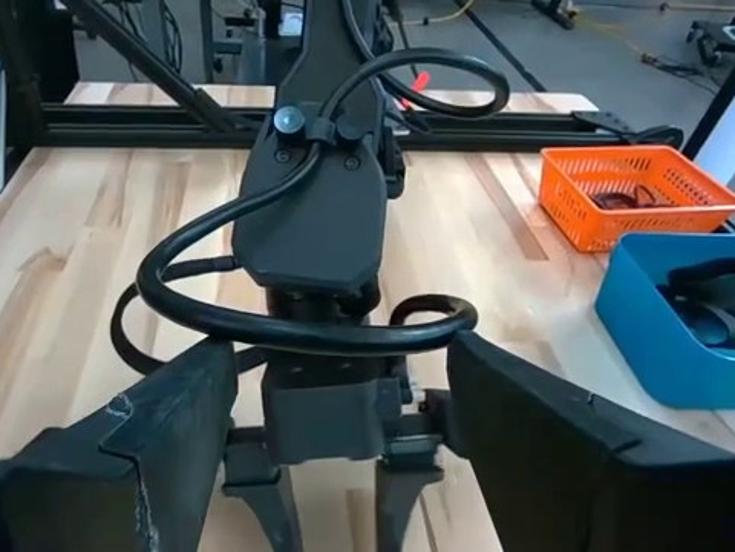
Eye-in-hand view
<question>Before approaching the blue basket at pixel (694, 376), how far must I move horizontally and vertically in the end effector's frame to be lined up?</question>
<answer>Right 24.4 cm / down 12.1 cm</answer>
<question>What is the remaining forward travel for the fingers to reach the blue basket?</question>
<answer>About 18.1 cm</answer>
